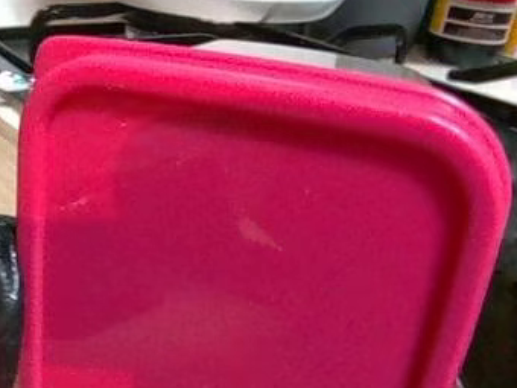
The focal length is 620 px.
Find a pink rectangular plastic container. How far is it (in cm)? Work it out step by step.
Position in the image: (259, 241)
Endpoints: (27, 295), (464, 353)
Size in pixels = sqrt((464 - 27)^2 + (353 - 295)^2) = 441 px
Actual size: about 6.0 cm
Distance from the camera = focal length * actual size / size in pixels = 620 * 6.0 / 441 = 8.4 cm
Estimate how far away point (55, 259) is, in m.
0.087
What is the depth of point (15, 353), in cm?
9.0
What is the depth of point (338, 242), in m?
0.077
